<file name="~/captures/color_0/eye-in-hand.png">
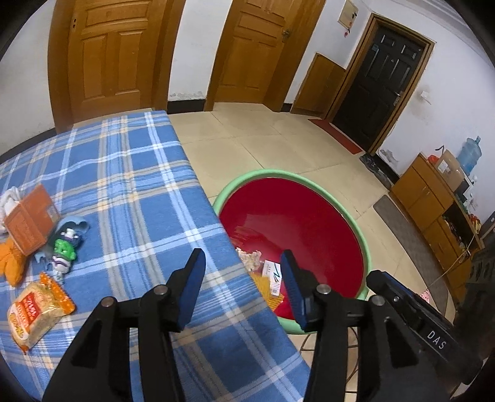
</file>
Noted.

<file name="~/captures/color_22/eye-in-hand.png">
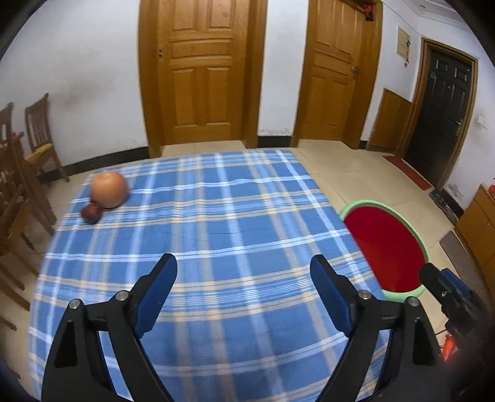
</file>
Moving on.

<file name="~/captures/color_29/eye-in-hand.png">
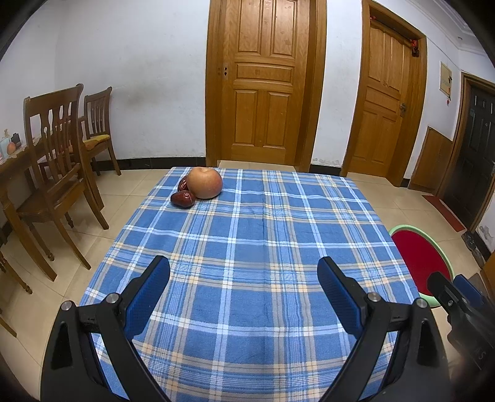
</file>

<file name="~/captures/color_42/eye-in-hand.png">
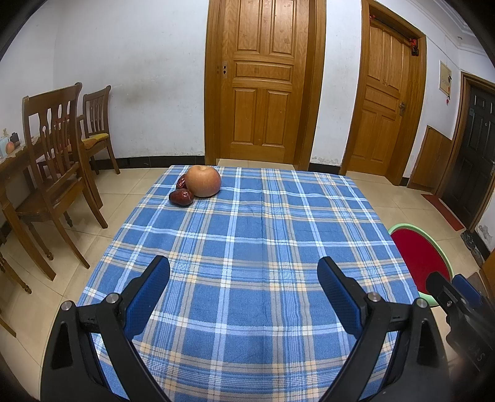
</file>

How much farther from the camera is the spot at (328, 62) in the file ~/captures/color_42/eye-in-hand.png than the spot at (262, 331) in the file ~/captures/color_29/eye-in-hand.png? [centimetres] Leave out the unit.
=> 96
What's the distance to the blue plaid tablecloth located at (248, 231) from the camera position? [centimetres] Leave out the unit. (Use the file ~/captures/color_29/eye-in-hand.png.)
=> 33
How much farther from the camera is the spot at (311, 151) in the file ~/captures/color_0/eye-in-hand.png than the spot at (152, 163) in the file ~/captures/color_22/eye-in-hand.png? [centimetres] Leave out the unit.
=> 119
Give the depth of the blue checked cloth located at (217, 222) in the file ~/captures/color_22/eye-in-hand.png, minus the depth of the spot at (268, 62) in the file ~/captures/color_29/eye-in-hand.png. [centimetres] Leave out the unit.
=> -108
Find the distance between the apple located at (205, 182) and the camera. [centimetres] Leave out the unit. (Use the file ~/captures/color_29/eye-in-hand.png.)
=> 37
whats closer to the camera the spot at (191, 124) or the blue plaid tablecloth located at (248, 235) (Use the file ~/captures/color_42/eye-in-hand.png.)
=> blue plaid tablecloth located at (248, 235)
